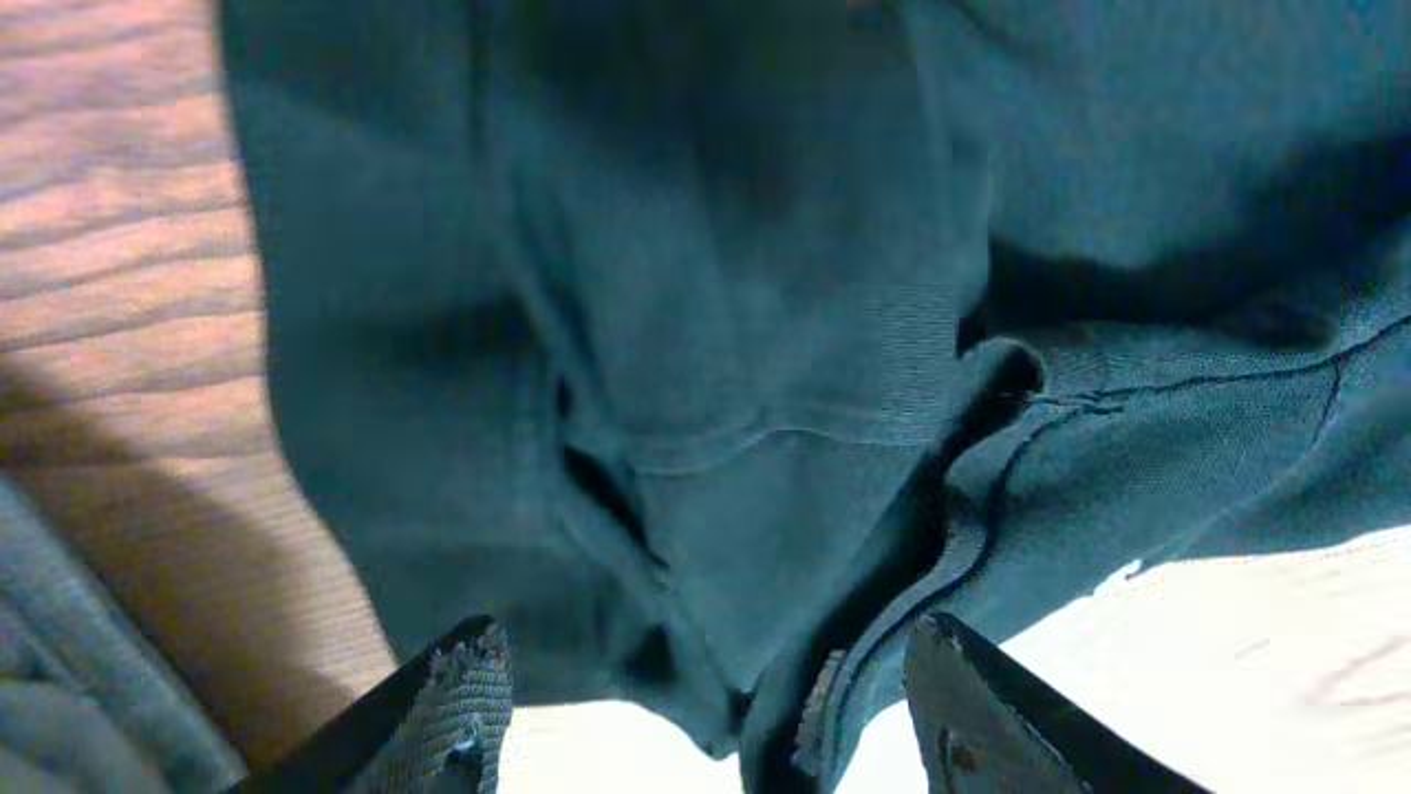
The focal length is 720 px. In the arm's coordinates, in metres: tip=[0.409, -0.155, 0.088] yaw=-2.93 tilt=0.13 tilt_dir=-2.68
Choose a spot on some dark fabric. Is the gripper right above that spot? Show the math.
Dark fabric: pixel (633, 411)
Going straight down, the gripper lands at: (662, 400)
Gap right in the image ≈ -0.007 m
Gap up in the image ≈ -0.003 m
Image right, in the arm's axes = (cos(yaw), sin(yaw)) = (cos(-2.93), sin(-2.93)) = (-0.978, -0.210)
Image up, in the arm's axes = (-sin(yaw), cos(yaw)) = (0.210, -0.978)
Move = gap right × image right + gap up × image up = -0.007 × (-0.978, -0.210) + (-0.003) × (0.210, -0.978) = (0.006, 0.004) m
New position = tip + move = (0.409, -0.155) + (0.006, 0.004) = (0.415, -0.151) m
Length of the move = √(0.006² + 0.004²) = 0.007 m
Lined up (within 0.02 m)? 0.007 < 0.02, so yes
